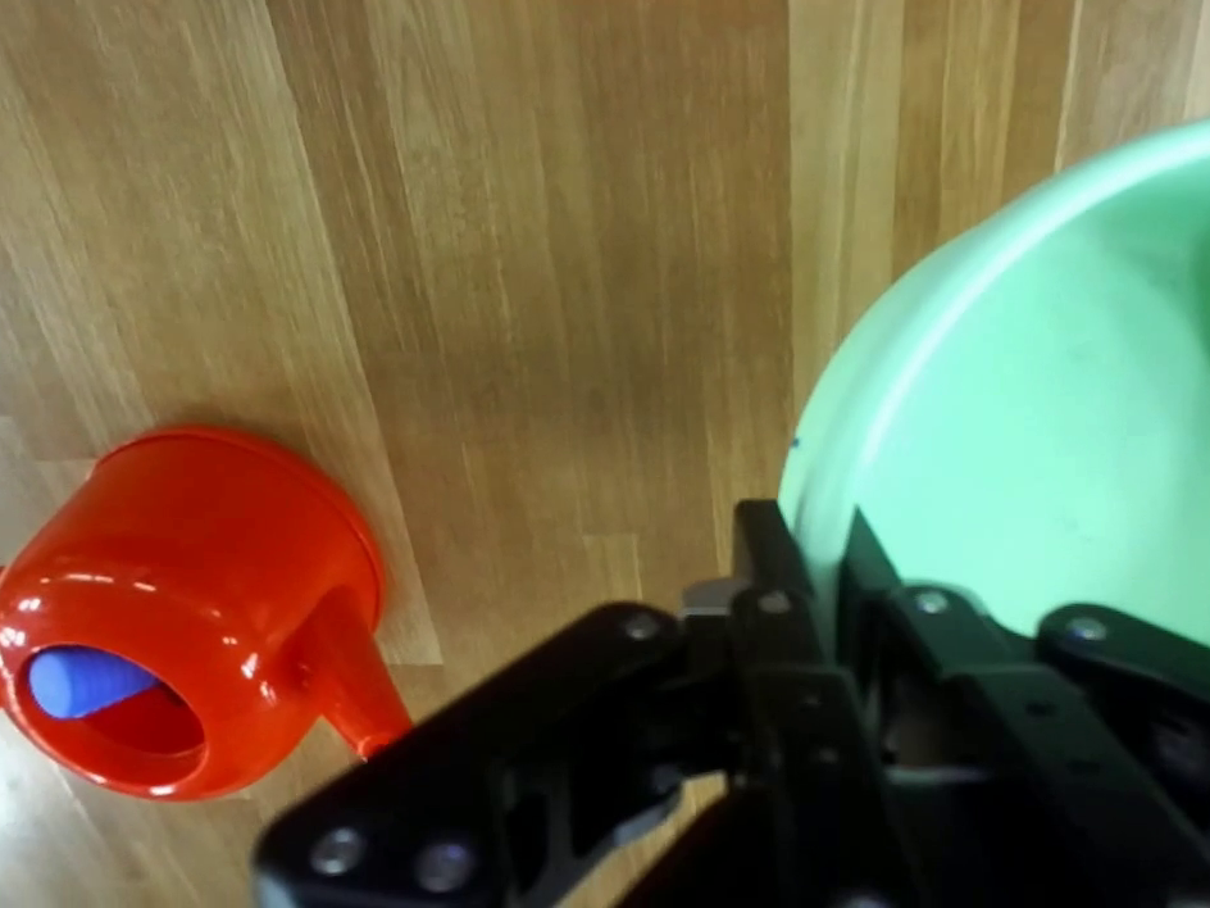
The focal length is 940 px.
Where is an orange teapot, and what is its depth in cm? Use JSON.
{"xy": [176, 621], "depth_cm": 26.6}
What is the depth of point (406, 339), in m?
0.302
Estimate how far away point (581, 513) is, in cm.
32.9
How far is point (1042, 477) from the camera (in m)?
0.202
